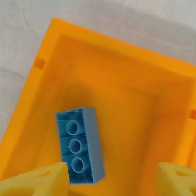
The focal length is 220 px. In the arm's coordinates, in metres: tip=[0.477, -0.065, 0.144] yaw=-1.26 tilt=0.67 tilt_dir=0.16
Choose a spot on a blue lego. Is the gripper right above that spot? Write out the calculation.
Blue lego: at (79, 146)
Going straight down, the gripper lands at: (98, 155)
Offset right in the picture ~ -0.016 m
Offset up in the picture ~ 0.008 m
Picture right, in the arm's axes = (cos(yaw), sin(yaw)) = (cos(-1.26), sin(-1.26)) = (0.306, -0.952)
Picture up, in the arm's axes = (-sin(yaw), cos(yaw)) = (0.952, 0.306)
Move = offset right * picture right + offset up * picture up = -0.016 * (0.306, -0.952) + 0.008 * (0.952, 0.306) = (0.003, 0.018) m
New position = tip + move = (0.477, -0.065) + (0.003, 0.018) = (0.480, -0.047) m
Distance to move = sqrt(0.003**2 + 0.018**2) = 0.018 m
Lined up (within 0.02 m)? 0.018 < 0.02, so yes
